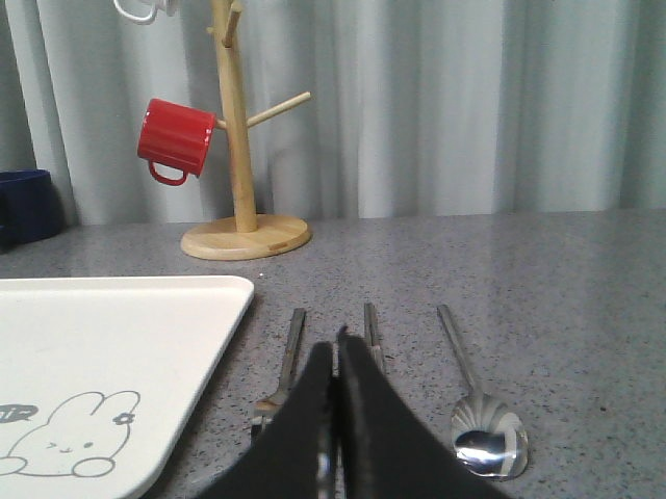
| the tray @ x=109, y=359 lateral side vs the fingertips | left |
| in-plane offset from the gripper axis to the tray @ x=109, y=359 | 156 millimetres to the left and 132 millimetres down |
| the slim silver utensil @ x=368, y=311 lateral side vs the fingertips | right |
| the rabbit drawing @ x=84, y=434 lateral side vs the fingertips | left |
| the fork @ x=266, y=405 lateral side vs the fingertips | left |
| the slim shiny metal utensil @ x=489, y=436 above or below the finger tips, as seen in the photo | below |
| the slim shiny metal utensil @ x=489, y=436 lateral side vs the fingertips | right |
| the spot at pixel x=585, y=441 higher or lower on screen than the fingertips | lower |
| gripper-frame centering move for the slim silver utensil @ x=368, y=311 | 26 millimetres to the right and 128 millimetres down |
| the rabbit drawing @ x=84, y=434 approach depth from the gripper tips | 126 millimetres |
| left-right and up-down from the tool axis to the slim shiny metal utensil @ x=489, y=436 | 75 millimetres to the right and 110 millimetres down |
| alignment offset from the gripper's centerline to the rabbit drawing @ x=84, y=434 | 136 millimetres to the left and 127 millimetres down |
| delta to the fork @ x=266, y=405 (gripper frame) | 38 millimetres to the left, 111 millimetres down and 129 millimetres forward |
